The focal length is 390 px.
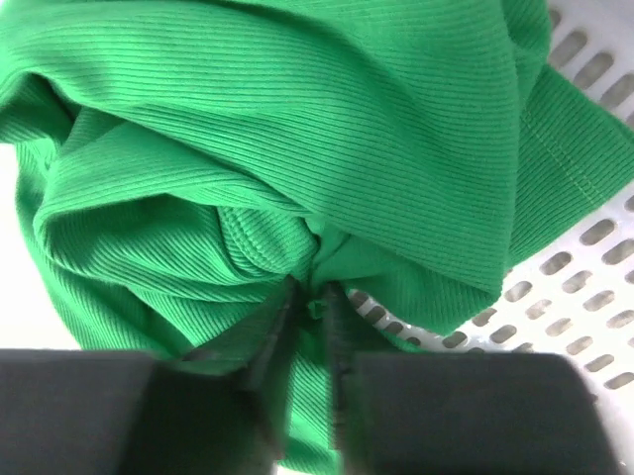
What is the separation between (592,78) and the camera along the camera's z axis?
112mm

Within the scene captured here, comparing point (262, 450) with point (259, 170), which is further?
point (259, 170)

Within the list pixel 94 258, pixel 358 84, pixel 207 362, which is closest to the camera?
pixel 207 362

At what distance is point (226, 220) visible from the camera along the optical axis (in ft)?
0.41

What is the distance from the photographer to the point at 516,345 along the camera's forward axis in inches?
5.61

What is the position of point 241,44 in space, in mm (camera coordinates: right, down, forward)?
(-20, -47, 94)

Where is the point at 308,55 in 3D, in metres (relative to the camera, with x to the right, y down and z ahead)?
(-0.004, -0.044, 0.094)

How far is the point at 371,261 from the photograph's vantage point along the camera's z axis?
4.61 inches

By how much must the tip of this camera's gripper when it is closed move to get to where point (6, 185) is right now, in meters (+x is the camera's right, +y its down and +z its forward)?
(-0.129, -0.040, 0.013)

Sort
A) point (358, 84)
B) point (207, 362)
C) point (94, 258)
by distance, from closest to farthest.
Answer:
1. point (207, 362)
2. point (358, 84)
3. point (94, 258)

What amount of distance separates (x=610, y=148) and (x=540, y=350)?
2.96 inches

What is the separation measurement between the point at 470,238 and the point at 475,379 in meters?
0.07

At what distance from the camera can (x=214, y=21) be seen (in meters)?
0.09

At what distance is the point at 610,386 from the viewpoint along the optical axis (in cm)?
13.8

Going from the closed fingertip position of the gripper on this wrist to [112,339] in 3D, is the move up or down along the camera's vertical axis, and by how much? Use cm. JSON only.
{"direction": "down", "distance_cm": 1.9}

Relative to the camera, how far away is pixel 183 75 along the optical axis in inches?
3.79

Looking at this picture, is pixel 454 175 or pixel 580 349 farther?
pixel 580 349

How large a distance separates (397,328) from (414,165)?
75 mm

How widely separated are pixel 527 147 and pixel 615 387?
0.10m

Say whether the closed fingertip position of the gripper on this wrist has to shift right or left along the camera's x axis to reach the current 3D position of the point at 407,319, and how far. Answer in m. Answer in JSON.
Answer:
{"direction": "right", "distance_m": 0.032}

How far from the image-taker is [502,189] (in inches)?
3.88

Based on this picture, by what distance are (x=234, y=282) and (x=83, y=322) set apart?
0.205 ft

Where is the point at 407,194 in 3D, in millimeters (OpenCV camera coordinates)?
(21, -11, 99)

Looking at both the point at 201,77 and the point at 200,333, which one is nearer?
the point at 201,77

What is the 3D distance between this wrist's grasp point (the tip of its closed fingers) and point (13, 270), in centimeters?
12.8

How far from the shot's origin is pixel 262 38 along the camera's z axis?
9.4 centimetres

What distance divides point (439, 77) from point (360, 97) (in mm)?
19
